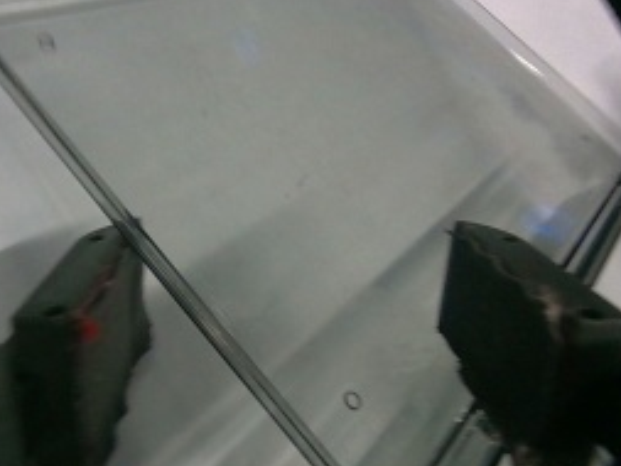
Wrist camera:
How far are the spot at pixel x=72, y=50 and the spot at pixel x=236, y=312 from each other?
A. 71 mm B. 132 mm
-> A
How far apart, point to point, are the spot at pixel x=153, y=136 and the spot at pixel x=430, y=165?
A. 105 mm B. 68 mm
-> A
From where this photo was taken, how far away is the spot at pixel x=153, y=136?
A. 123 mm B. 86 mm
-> A
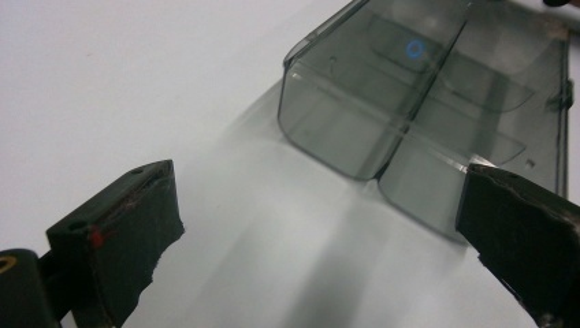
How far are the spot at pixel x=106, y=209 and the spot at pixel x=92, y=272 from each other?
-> 13 mm
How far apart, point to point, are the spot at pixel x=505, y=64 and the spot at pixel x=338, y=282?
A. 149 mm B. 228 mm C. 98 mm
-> B
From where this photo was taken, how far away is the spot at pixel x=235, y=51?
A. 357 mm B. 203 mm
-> B
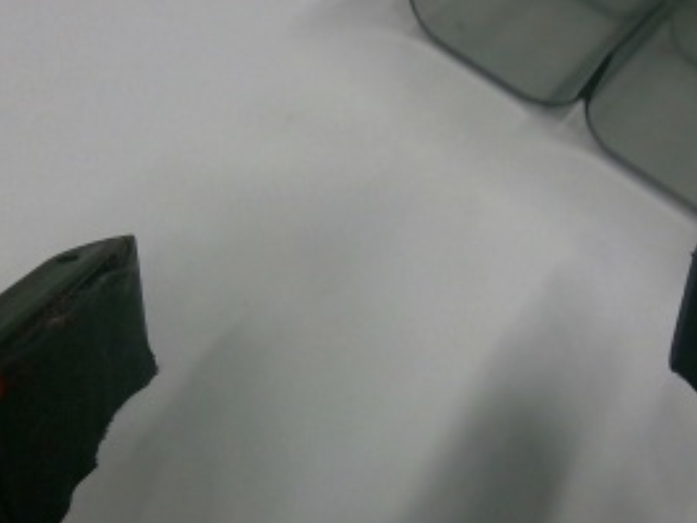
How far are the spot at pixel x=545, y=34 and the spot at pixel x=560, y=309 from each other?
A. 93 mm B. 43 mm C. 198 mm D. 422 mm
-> A
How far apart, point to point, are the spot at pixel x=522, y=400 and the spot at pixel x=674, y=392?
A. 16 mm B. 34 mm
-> B
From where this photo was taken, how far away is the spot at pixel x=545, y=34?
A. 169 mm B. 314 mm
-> A
